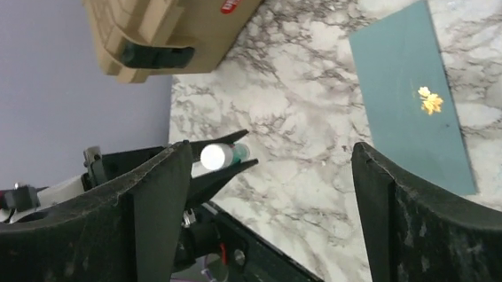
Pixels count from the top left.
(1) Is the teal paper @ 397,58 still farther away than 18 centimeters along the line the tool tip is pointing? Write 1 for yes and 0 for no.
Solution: 1
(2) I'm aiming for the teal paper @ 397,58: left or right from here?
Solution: right
